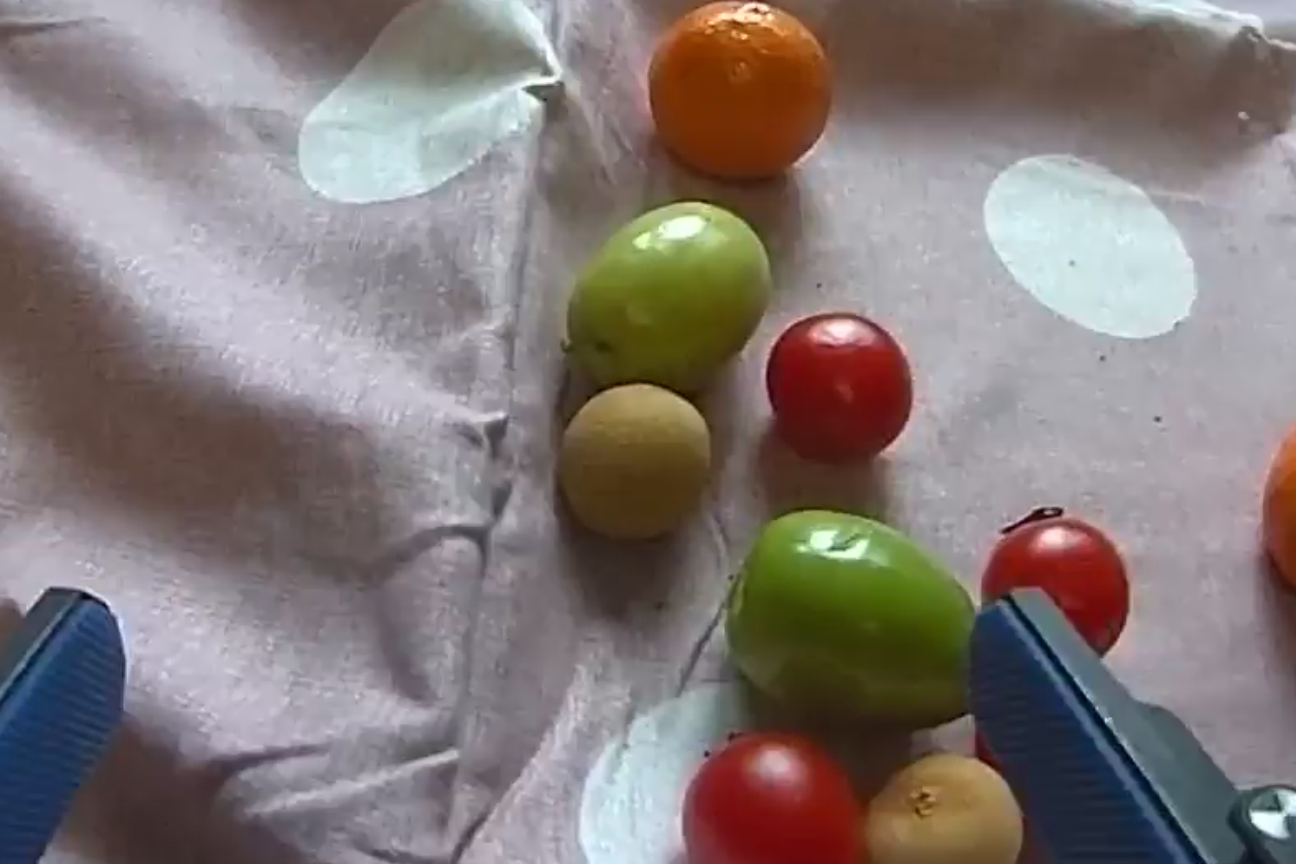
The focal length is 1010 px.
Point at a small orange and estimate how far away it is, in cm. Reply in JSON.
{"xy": [740, 71], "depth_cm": 23.6}
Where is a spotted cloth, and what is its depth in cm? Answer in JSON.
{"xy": [127, 221], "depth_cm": 21.1}
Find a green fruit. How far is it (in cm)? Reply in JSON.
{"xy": [842, 621], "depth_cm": 14.2}
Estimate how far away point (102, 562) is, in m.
0.160
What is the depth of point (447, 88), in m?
0.239
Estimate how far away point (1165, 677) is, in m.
0.163
